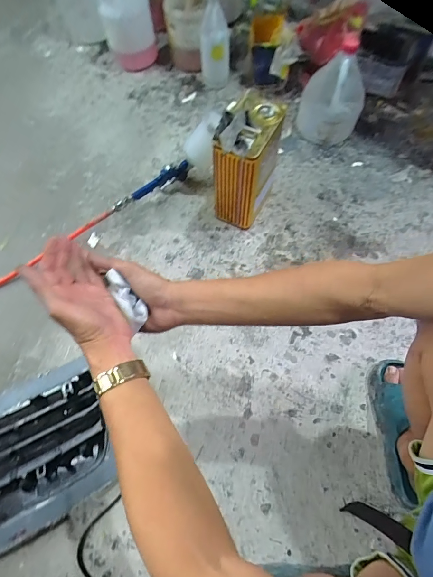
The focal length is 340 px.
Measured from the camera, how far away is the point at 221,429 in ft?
2.244

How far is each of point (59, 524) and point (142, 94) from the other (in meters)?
1.144

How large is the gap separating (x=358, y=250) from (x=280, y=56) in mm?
575

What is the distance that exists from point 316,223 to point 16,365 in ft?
2.562

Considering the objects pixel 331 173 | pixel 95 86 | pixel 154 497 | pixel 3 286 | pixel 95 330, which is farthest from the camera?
pixel 95 86

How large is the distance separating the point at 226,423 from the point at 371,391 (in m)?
0.302

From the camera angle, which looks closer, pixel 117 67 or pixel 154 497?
pixel 154 497

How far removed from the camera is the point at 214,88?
1.051m

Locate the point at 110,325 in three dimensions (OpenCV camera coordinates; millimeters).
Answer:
(-119, 42, 385)

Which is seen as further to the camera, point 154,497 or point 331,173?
point 331,173

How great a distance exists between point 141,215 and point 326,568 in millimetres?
840

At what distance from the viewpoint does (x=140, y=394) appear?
354 millimetres

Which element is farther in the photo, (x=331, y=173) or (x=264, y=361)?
(x=331, y=173)

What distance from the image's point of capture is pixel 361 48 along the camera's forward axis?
846 mm

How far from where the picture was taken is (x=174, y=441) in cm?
33.2

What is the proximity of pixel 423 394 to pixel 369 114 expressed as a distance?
0.883 meters

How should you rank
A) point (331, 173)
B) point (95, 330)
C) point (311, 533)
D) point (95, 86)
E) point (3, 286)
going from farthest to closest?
point (95, 86) > point (331, 173) > point (3, 286) > point (311, 533) > point (95, 330)

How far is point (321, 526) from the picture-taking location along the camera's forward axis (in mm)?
617

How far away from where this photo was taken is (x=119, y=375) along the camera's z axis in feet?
1.158

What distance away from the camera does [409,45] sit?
3.125 feet

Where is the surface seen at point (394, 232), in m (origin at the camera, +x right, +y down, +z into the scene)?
(0.446, -0.141, 0.859)

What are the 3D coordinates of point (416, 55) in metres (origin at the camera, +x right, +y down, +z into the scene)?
(0.566, -0.658, 0.968)

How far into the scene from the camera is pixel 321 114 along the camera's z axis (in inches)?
35.49
